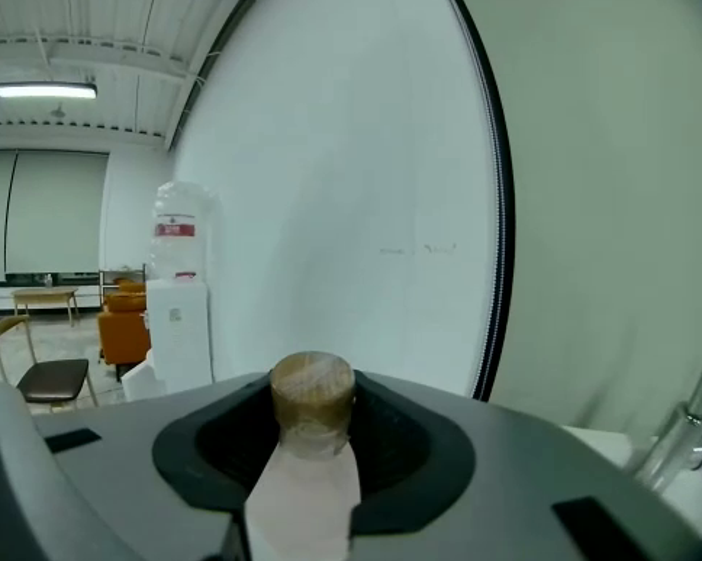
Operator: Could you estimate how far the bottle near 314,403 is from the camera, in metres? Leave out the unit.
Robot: 0.082
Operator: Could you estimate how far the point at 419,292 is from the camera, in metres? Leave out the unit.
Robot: 0.302
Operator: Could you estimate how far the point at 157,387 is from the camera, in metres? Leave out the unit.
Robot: 0.838
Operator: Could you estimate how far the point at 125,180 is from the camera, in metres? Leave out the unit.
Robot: 2.112
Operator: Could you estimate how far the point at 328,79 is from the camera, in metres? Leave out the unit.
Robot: 0.377
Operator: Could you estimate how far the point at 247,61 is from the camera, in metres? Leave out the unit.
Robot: 0.685
